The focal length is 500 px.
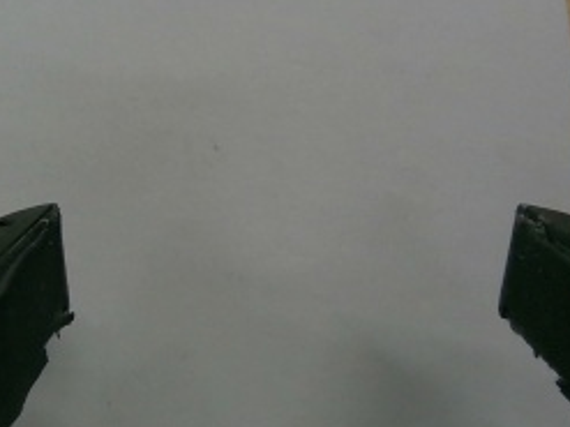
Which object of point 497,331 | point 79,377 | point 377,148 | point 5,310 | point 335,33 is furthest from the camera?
point 335,33

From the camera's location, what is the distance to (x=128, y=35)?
0.532ft

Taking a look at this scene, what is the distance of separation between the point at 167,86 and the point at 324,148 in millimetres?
53

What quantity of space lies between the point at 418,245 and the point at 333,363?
0.042 m

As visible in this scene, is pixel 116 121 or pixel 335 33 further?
pixel 335 33

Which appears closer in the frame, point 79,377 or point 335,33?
point 79,377

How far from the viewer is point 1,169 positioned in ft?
0.437

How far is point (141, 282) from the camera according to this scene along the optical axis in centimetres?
12.5

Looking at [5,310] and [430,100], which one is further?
[430,100]

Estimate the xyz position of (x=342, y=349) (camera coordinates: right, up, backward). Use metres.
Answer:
(0.014, -0.033, -0.126)

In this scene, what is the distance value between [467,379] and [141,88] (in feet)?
0.401

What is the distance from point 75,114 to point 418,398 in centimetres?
12.2

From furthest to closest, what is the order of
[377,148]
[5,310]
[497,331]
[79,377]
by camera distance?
[377,148]
[497,331]
[79,377]
[5,310]

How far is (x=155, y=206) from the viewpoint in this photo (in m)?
0.135

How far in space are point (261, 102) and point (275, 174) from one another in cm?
2.7

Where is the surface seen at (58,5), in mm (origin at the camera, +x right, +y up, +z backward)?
(-78, 72, -164)

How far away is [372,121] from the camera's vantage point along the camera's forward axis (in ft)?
0.528

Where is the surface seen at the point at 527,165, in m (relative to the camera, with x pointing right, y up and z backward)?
(0.075, 0.015, -0.163)

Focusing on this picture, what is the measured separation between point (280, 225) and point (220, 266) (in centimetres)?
2.1

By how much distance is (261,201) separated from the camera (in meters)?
0.141

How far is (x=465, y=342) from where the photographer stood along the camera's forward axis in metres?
0.133

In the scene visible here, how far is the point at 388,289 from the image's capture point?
13.6 centimetres

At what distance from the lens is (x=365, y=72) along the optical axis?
17.0 cm
